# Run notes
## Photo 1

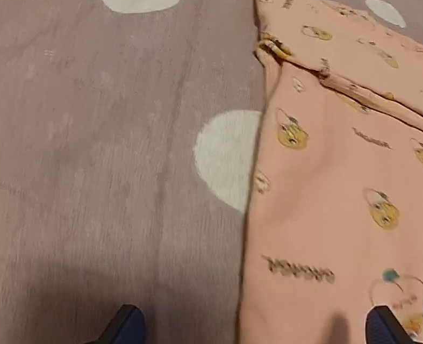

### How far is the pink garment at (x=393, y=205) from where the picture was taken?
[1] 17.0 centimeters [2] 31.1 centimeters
[1] 17.0 centimeters

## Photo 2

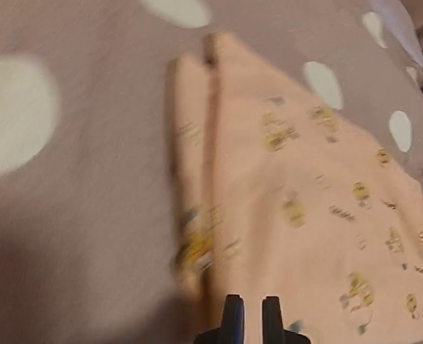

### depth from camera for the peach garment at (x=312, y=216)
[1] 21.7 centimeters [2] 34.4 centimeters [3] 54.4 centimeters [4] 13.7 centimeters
[1] 21.7 centimeters

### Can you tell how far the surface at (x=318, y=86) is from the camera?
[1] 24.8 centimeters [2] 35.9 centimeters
[2] 35.9 centimeters

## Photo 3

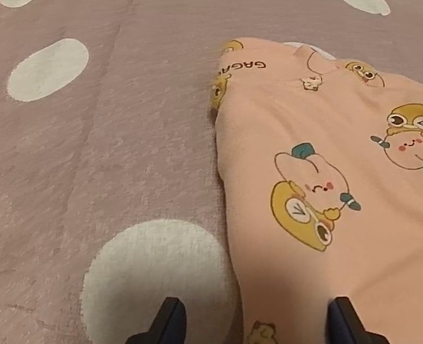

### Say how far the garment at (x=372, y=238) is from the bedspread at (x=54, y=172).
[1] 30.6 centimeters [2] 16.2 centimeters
[2] 16.2 centimeters

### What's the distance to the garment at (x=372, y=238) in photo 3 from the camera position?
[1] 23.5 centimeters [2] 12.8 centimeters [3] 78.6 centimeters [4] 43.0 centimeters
[2] 12.8 centimeters

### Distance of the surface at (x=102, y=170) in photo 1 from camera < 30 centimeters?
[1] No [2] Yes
[2] Yes

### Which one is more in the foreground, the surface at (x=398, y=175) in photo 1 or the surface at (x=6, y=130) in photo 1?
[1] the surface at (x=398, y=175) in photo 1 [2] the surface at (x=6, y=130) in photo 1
[2] the surface at (x=6, y=130) in photo 1

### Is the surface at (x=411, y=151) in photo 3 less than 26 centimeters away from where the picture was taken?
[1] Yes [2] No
[1] Yes

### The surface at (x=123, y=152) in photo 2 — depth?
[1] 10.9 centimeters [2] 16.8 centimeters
[2] 16.8 centimeters

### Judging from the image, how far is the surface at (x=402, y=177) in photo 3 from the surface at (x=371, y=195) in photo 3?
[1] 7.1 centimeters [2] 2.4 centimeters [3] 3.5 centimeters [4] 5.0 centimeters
[2] 2.4 centimeters

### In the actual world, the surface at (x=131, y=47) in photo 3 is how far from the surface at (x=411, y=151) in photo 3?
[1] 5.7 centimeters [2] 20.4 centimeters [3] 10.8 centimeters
[2] 20.4 centimeters

